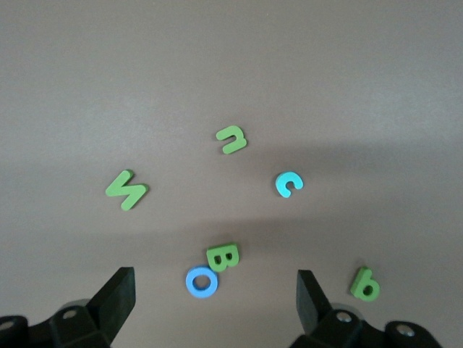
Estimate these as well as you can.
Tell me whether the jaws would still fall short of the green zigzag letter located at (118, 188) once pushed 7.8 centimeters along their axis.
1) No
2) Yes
2
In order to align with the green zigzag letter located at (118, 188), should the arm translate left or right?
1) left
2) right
1
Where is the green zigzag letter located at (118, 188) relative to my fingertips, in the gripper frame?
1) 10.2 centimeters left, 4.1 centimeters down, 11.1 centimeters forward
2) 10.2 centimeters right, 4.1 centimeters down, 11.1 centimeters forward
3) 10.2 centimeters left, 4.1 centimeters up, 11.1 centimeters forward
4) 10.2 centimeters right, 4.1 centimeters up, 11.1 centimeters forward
3
